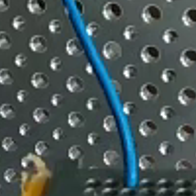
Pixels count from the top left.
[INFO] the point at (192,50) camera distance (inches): 11.3
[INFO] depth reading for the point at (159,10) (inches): 11.3
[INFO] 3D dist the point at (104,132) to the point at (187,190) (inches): 7.8
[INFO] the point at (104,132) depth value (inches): 12.4
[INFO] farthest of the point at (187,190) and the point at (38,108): point at (38,108)
